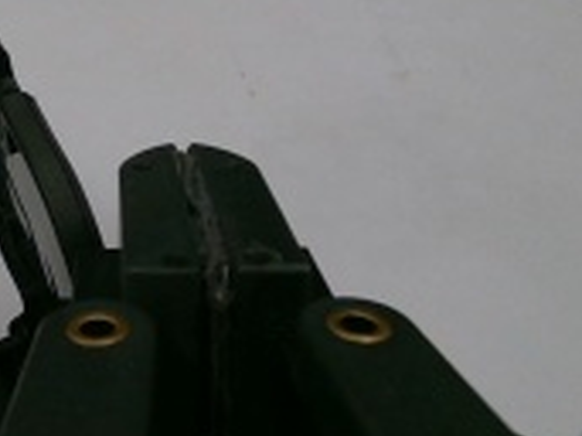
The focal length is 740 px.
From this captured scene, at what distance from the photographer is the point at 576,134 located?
35.1cm

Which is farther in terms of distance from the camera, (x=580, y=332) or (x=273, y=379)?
(x=580, y=332)

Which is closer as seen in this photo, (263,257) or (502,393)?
(263,257)

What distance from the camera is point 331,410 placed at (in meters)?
0.07

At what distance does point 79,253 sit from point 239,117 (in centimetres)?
25.4

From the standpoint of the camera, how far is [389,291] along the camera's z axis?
0.944 ft

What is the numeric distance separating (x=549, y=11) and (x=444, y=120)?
0.11 meters

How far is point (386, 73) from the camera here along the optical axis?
1.196 ft

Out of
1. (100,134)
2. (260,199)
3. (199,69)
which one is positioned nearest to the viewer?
(260,199)

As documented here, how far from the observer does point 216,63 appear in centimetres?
35.7

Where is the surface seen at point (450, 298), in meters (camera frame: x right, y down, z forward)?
(0.055, 0.028, 0.289)

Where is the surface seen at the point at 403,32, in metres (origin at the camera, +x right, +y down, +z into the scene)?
(0.054, -0.093, 0.386)

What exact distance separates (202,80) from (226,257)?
0.28 meters

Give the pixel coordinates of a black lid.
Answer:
(15, 154)

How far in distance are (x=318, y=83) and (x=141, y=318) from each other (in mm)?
294

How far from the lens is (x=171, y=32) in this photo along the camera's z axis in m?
0.37

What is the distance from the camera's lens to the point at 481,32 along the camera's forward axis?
1.286ft

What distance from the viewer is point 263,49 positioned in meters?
0.37
